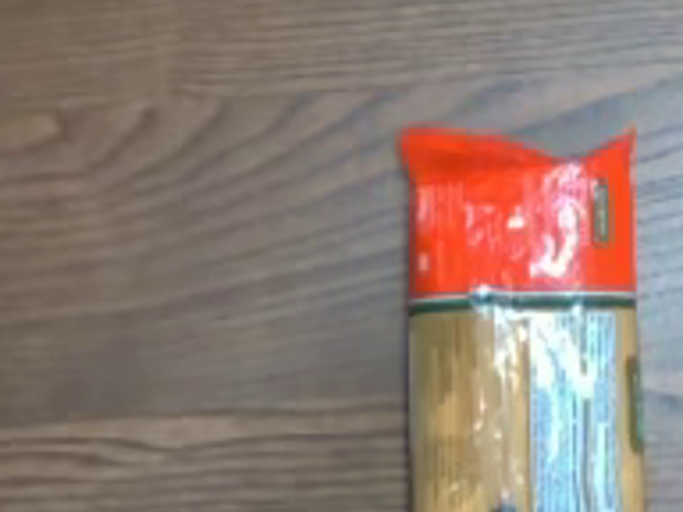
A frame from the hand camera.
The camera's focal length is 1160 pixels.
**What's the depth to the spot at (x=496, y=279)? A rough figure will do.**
That's 42 cm.

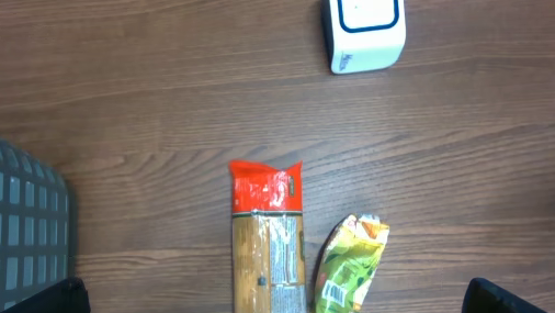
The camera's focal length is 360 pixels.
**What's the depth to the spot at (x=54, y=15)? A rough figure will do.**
That's 51 cm.

